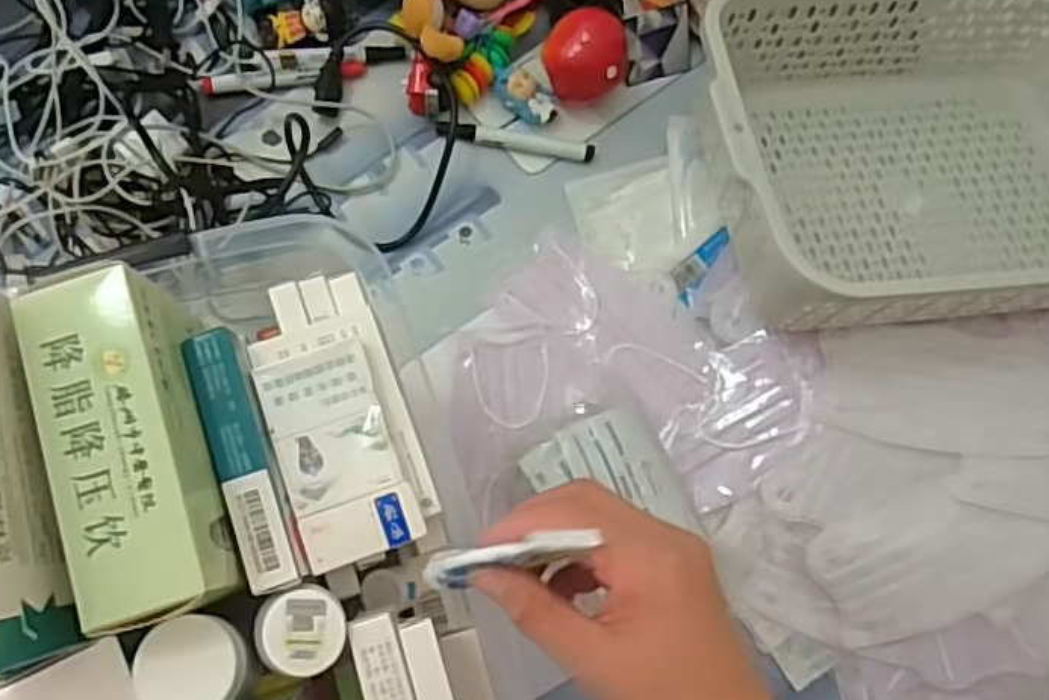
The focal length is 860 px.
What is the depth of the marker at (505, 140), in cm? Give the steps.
Edges: (434, 128), (594, 156)
Actual size across the view ≈ 13.3 cm
Size in the image = √((594 - 434)² + (156 - 128)²) = 162 px
Distance from the camera = focal length · actual size / size in the image = 860 · 13.3 / 162 = 70.6 cm
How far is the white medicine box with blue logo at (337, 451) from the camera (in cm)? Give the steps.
Edges: (302, 331), (372, 560)
Actual size across the view ≈ 11.5 cm
Size in the image = √((372 - 302)² + (560 - 331)²) = 239 px
Distance from the camera = focal length · actual size / size in the image = 860 · 11.5 / 239 = 41.4 cm
